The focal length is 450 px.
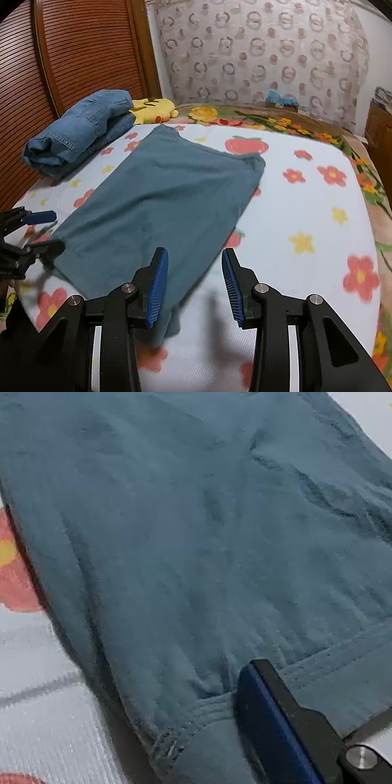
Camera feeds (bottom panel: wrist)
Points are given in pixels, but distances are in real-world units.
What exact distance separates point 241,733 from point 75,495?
4.15 inches

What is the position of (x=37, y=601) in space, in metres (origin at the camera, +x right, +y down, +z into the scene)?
(-0.052, 0.005, 0.143)

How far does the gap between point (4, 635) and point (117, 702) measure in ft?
0.138

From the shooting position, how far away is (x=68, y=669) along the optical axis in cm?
13.1

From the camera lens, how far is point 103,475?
0.560ft

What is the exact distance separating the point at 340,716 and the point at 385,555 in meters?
0.085

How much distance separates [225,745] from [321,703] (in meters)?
0.040

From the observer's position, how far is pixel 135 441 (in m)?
0.186

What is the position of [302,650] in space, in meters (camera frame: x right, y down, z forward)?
(0.035, 0.020, 0.144)

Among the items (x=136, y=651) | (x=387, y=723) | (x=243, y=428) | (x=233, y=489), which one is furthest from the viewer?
(x=243, y=428)

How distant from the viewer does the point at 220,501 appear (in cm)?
17.9

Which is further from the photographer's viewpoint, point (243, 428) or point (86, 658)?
point (243, 428)

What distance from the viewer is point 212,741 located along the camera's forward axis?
0.107 m

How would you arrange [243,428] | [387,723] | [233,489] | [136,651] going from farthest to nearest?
[243,428], [233,489], [387,723], [136,651]

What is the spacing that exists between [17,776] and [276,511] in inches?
5.45

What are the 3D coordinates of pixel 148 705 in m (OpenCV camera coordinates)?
(-0.012, 0.031, 0.117)

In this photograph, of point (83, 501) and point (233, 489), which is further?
point (233, 489)

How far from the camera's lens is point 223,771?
0.101m

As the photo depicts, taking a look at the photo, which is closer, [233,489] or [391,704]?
[391,704]

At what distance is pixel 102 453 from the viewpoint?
0.584 ft

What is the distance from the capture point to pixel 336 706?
5.27 inches

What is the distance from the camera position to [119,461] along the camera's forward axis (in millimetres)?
177
